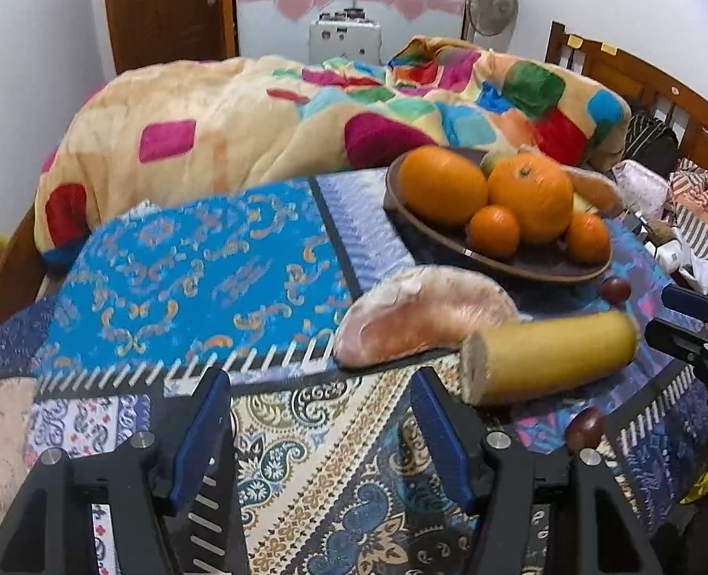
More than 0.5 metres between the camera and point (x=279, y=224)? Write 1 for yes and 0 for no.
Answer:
0
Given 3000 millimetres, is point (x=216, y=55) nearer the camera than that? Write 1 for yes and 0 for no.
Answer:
1
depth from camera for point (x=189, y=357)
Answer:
15.3 centimetres
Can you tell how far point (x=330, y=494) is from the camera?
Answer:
11.4 centimetres
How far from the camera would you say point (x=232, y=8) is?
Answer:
125.9 centimetres
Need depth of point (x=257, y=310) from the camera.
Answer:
17.8 centimetres
